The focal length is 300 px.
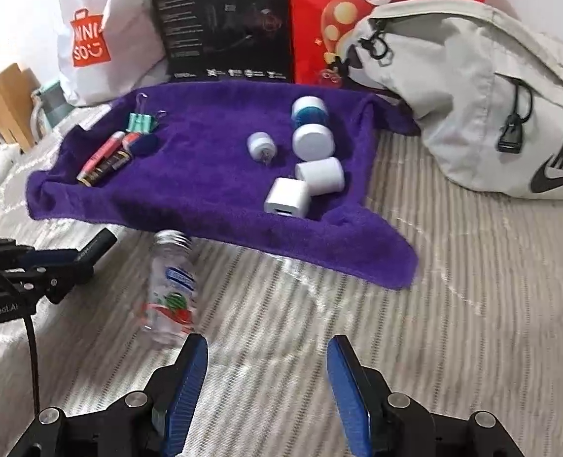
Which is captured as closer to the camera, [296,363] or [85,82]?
[296,363]

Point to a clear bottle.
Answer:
(173, 289)

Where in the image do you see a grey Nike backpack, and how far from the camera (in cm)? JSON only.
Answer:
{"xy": [498, 102], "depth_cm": 18.7}

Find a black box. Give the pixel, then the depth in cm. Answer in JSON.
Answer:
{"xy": [222, 12], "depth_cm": 33.7}

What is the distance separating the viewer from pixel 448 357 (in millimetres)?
166

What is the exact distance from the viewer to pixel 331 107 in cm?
32.1

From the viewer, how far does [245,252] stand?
227mm

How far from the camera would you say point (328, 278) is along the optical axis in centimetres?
20.9

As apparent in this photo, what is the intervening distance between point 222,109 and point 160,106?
0.094 metres

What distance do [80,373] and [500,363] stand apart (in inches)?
12.03

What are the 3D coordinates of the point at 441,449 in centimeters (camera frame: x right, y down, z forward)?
(4.4, 5.7, 5.6)

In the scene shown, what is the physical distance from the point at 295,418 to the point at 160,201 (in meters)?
0.179

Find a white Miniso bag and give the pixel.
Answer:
(94, 28)

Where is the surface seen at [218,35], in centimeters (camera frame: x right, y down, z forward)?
(-8.6, -28.3, 36.8)

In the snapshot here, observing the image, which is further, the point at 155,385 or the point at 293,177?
the point at 293,177

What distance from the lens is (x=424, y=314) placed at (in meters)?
0.188

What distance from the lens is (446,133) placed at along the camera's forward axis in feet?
0.805

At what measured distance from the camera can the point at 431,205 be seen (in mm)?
251

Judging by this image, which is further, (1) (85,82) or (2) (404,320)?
(1) (85,82)

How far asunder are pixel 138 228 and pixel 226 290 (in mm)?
106

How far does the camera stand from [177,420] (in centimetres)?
6.8
